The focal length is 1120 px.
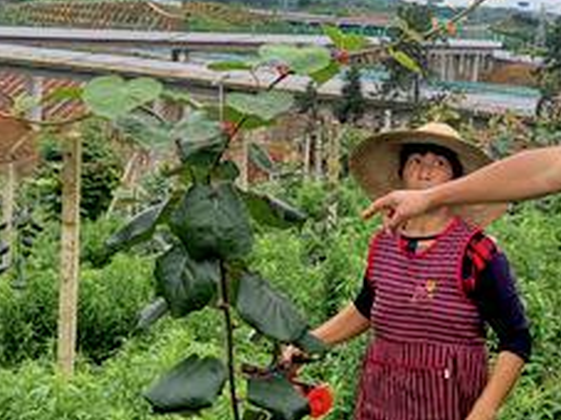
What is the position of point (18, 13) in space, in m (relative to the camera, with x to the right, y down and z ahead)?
(-15.15, -11.37, 64.89)

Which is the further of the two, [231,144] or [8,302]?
[8,302]

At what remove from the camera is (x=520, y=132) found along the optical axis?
10.2 m

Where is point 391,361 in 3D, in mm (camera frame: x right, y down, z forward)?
(233, 318, 2350)

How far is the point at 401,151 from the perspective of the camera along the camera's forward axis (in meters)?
2.39

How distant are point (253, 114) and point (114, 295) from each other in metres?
4.28

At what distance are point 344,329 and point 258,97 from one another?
0.96 metres

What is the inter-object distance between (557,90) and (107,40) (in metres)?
20.9

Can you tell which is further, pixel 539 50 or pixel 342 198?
pixel 539 50

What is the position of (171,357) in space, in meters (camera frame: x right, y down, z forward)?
(-0.36, 0.49, 3.77)

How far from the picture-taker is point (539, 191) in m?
1.89

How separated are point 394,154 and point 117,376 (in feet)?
5.23

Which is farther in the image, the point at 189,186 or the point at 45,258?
the point at 45,258

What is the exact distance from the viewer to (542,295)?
518cm

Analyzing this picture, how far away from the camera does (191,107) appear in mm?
1713

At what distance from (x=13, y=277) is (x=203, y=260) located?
469 centimetres

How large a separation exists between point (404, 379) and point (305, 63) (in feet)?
2.98

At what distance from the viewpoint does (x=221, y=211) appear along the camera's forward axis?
1.68 metres

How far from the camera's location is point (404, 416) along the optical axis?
7.67 ft

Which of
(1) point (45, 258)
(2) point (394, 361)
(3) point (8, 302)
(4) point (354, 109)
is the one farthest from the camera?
(4) point (354, 109)

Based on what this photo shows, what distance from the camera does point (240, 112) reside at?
1623 millimetres

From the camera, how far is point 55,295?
236 inches

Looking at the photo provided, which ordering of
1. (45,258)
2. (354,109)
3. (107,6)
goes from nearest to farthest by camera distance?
(45,258)
(354,109)
(107,6)
